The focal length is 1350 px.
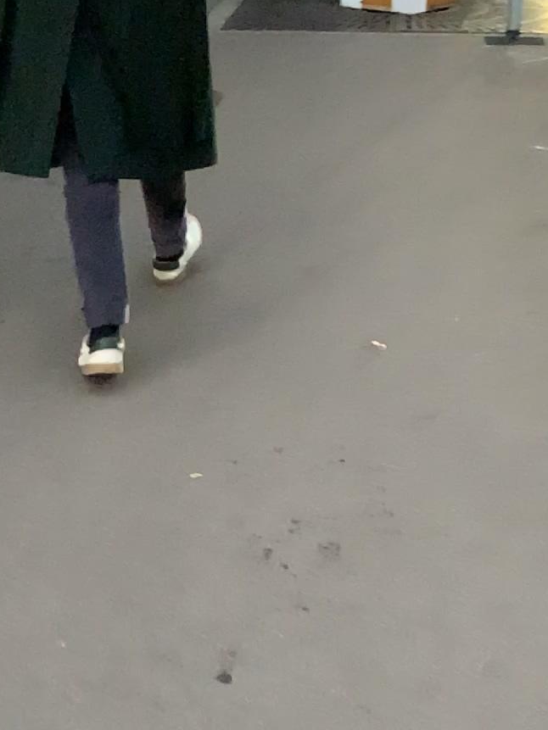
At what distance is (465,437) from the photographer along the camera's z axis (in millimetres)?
3163

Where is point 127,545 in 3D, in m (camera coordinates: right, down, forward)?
(-0.29, 0.36, 2.69)

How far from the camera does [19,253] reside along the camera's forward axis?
446 cm

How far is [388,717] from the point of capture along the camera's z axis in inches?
85.0

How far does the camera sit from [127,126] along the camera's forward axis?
341 cm

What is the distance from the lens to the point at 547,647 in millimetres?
2350

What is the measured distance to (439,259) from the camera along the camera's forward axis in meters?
4.41

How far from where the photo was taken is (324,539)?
2.71 m

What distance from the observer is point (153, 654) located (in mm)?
2335

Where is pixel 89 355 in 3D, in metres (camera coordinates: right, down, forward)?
(-0.45, -0.02, 3.35)

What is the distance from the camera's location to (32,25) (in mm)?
3291

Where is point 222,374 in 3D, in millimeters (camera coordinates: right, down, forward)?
(-132, 26, 3523)
